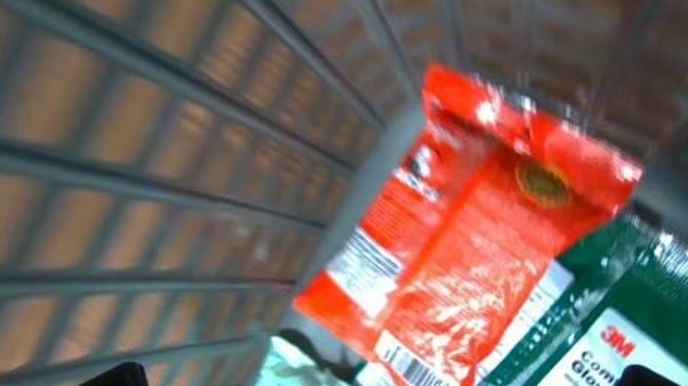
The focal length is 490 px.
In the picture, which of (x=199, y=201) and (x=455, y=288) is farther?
(x=455, y=288)

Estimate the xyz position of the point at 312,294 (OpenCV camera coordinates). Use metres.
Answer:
(-0.017, 0.055, 0.261)

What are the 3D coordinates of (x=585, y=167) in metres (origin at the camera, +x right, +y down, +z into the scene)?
(0.116, -0.012, 0.225)

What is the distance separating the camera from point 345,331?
248 mm

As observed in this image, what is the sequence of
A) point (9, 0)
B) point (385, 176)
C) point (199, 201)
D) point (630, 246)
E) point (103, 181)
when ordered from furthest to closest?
point (385, 176)
point (630, 246)
point (199, 201)
point (103, 181)
point (9, 0)

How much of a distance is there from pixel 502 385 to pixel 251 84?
0.18m

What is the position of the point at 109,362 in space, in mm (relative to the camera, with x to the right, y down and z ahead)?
(-87, 64, 182)

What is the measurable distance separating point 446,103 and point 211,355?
0.566 feet

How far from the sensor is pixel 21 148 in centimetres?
12.2

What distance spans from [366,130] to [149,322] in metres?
0.14

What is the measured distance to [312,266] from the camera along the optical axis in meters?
0.27

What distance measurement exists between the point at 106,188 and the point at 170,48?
1.77 inches

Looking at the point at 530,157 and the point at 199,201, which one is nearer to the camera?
the point at 199,201

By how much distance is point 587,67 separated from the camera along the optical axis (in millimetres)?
175

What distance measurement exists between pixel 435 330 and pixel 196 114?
0.14 meters

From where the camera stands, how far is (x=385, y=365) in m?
0.24

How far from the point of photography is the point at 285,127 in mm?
200

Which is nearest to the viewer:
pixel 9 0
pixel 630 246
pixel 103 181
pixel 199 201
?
pixel 9 0

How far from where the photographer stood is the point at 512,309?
21.6 centimetres

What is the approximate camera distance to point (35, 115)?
121mm

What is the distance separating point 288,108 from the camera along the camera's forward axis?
19.5cm

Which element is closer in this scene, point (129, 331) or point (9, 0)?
point (9, 0)

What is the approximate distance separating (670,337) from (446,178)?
0.13 m
